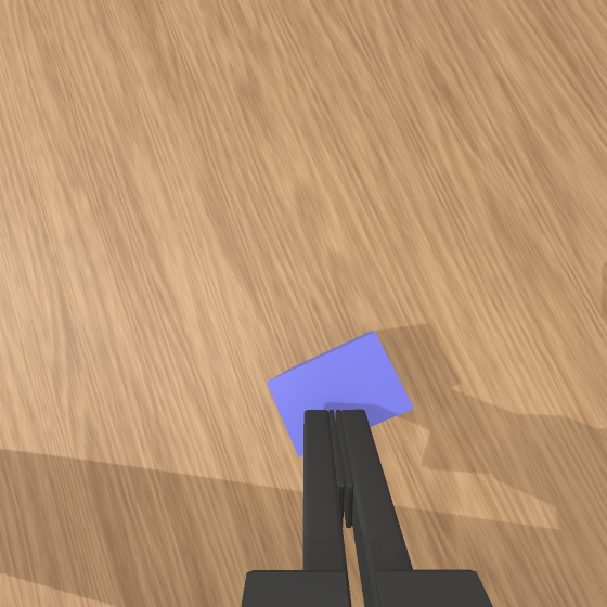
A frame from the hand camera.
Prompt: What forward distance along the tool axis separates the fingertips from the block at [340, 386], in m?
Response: About 0.010 metres along the axis.

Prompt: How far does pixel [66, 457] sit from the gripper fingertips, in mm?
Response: Distance is 184 millimetres.

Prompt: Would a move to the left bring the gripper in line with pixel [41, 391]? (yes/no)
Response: Yes.

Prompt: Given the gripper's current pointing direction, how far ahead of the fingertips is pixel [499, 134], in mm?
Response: 83 millimetres or so.

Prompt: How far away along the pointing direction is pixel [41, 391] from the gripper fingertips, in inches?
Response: Pixel [41, 391] is 2.9 inches ahead.

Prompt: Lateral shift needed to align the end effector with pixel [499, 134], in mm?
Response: That's 92 millimetres right.

